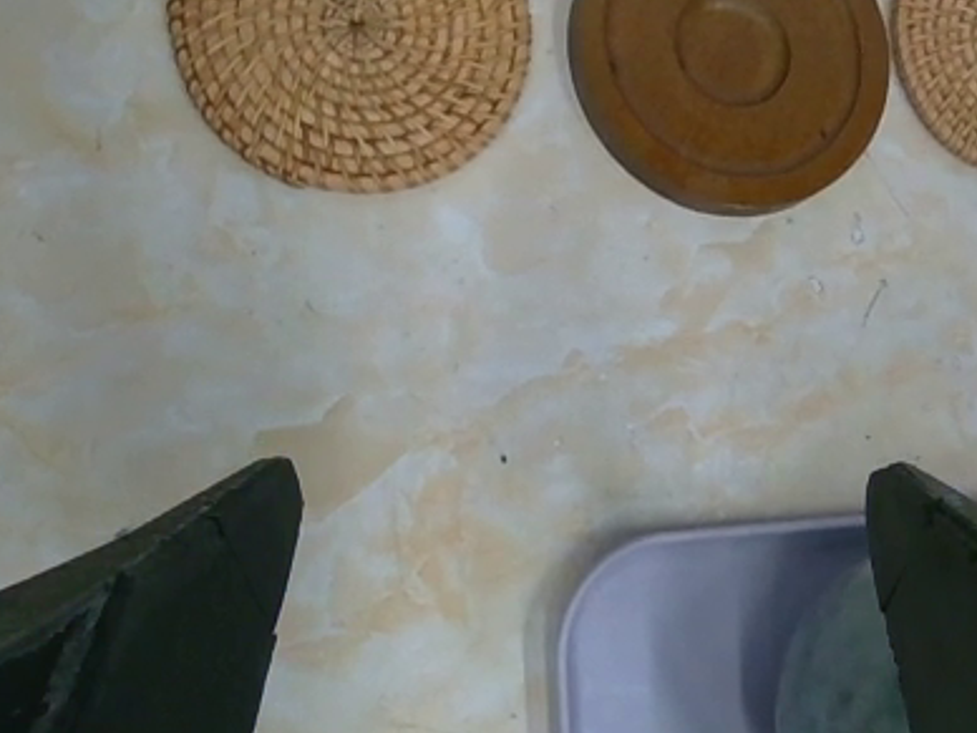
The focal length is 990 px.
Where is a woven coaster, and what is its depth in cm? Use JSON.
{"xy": [348, 18], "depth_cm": 29.3}
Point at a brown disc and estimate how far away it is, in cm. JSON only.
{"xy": [728, 46], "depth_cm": 32.0}
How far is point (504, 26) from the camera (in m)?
0.305
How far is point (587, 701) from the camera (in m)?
0.290
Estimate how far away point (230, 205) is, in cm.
28.4
